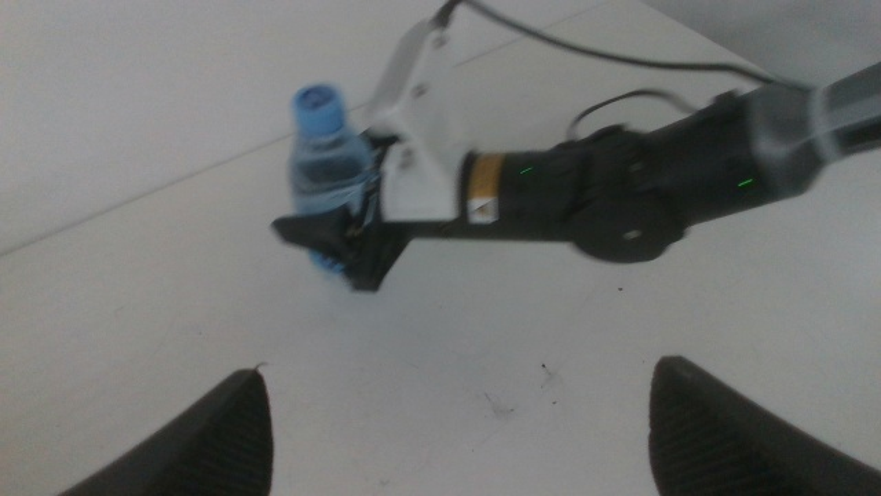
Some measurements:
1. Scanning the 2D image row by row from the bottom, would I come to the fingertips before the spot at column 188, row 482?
No.
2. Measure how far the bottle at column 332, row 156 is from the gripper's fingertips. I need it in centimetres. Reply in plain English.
Measured from the fingertips, the bottle at column 332, row 156 is 29.8 cm away.
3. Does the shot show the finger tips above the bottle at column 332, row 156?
No.
